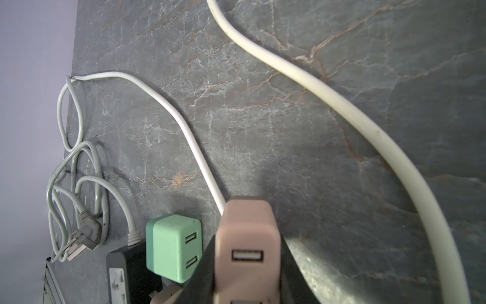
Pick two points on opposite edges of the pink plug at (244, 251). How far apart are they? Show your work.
Physical size ≈ 2.5 cm
Edges: (215, 251), (280, 252)
Size in pixels = sqrt((280 - 215)^2 + (252 - 251)^2) = 65 px
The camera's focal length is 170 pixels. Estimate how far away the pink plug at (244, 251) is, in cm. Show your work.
Distance = focal length * physical size / size in pixels = 170 * 2.5 / 65 = 6.5 cm
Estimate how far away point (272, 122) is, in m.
0.120
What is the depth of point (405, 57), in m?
0.084
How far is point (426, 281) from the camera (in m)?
0.078
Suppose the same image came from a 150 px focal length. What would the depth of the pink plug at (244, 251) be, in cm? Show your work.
Distance = focal length * physical size / size in pixels = 150 * 2.5 / 65 = 5.8 cm
